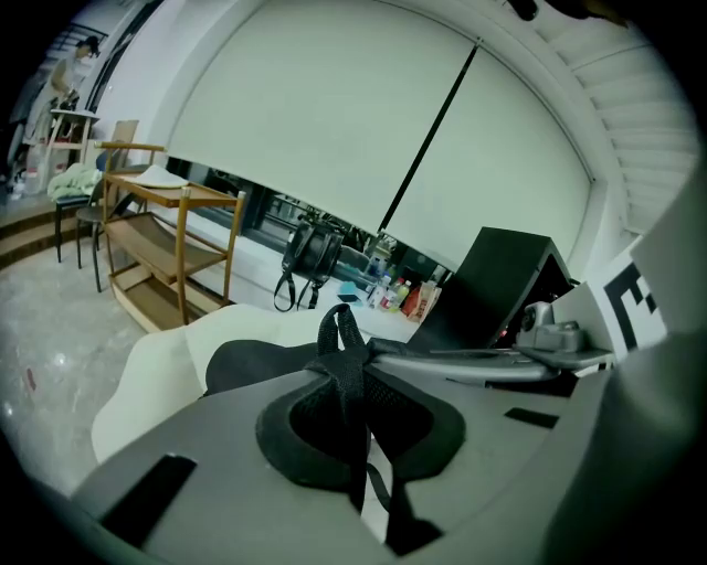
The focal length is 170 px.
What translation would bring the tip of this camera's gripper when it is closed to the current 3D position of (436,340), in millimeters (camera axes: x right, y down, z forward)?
(343, 204, 547)

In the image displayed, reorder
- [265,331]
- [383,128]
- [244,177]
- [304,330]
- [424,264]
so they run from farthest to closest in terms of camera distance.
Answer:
[424,264] → [244,177] → [383,128] → [304,330] → [265,331]

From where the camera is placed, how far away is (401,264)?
1305mm

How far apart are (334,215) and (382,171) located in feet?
1.117

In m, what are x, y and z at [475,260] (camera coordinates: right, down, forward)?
(0.510, -0.085, 0.619)

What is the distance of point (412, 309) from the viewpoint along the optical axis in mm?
991

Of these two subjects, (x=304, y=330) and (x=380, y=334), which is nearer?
(x=304, y=330)

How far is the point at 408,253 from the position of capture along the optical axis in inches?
50.75

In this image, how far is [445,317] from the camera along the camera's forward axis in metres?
0.666

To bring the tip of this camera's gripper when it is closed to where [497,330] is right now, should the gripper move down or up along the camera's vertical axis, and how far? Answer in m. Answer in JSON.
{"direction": "down", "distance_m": 0.102}

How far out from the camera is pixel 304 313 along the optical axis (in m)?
0.511

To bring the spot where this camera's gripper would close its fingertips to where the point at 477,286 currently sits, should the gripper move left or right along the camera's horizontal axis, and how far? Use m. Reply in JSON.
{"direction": "right", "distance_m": 0.465}

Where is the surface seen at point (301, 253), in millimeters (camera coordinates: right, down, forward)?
(-265, -136, 790)

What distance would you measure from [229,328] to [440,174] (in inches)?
43.79

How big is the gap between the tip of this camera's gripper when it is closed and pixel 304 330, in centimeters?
40.0

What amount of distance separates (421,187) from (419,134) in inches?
11.57

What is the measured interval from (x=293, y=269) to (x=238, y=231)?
49.9 centimetres

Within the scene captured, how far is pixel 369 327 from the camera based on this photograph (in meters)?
0.830

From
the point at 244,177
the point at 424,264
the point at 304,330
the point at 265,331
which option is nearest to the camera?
the point at 265,331

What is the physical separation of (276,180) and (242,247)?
415 mm

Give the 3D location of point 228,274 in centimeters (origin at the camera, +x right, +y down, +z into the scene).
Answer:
(-50.6, -2.7, 57.2)

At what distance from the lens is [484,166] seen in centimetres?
71.4

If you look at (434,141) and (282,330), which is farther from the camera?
(434,141)

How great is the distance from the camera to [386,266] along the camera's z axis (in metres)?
1.349

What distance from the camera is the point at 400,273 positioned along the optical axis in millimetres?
1313

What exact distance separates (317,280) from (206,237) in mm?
691

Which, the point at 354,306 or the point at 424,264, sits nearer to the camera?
the point at 354,306
